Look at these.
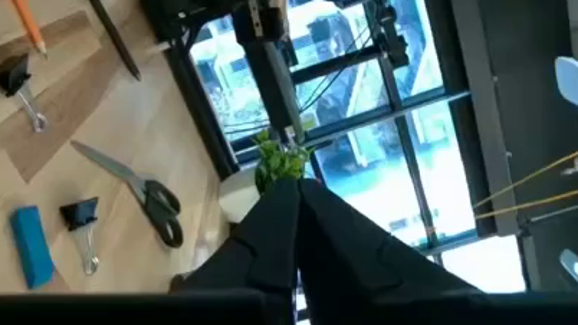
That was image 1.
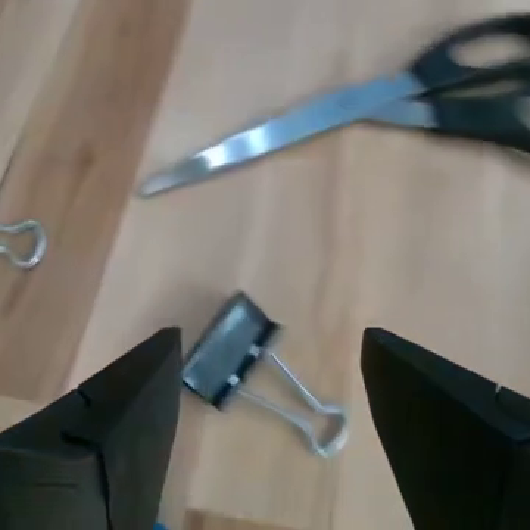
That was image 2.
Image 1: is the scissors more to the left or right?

left

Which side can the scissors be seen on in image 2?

right

